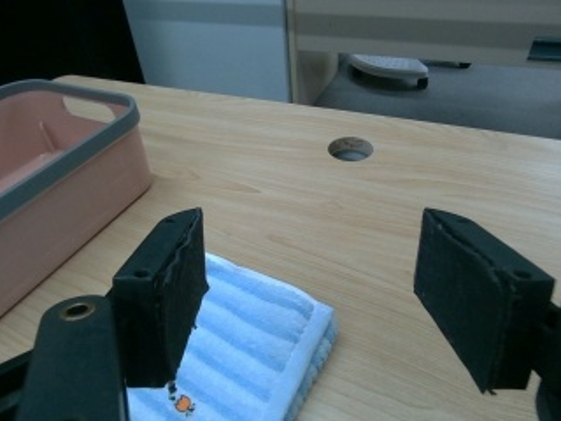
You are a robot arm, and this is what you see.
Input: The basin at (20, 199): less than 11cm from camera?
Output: No.
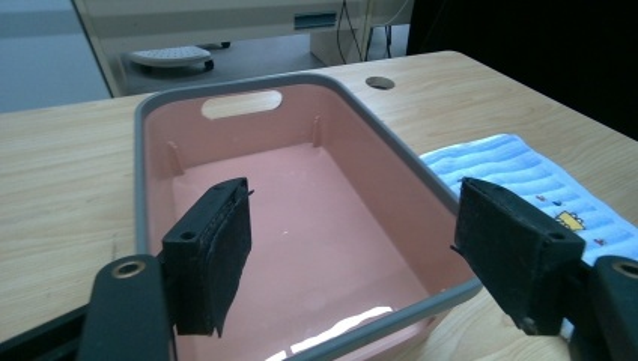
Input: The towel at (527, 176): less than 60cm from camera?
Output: Yes.
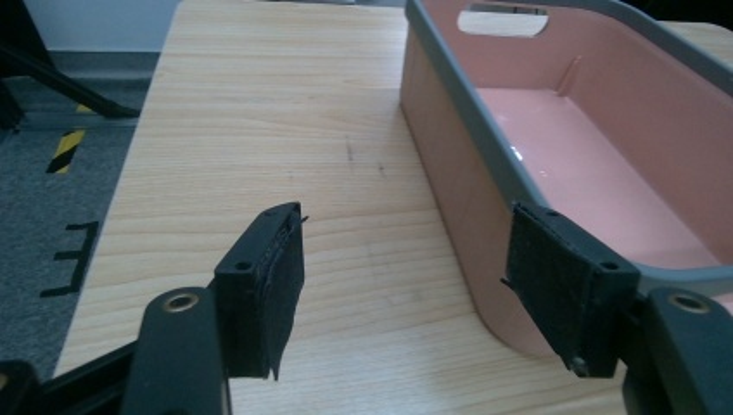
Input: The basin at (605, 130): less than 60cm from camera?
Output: Yes.
